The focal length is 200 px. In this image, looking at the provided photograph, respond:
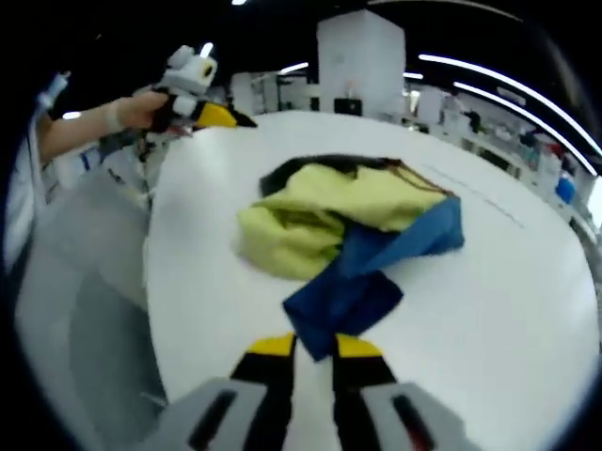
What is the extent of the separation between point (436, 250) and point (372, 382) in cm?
17.3

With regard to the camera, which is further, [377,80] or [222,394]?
[377,80]

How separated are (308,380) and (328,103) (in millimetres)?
3319

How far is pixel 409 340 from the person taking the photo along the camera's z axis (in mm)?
123

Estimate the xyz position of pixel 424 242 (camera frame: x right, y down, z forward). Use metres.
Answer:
(0.103, 0.001, 0.155)

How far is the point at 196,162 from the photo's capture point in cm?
47.9

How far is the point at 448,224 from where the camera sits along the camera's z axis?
17.1 centimetres

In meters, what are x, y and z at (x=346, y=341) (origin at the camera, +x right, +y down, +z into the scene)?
(0.020, 0.054, 0.097)

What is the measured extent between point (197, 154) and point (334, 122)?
0.683m

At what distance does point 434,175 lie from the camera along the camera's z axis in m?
0.361

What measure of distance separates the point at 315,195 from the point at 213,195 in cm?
19.8

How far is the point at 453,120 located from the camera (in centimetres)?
148.0

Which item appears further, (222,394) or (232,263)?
(232,263)

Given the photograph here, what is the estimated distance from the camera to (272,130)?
74.0 centimetres

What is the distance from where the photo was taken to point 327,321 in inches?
5.29

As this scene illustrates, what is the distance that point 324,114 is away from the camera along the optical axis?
4.090 feet

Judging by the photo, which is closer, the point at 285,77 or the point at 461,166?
the point at 461,166

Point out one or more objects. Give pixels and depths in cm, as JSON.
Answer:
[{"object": "garment", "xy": [324, 211], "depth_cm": 17.1}]
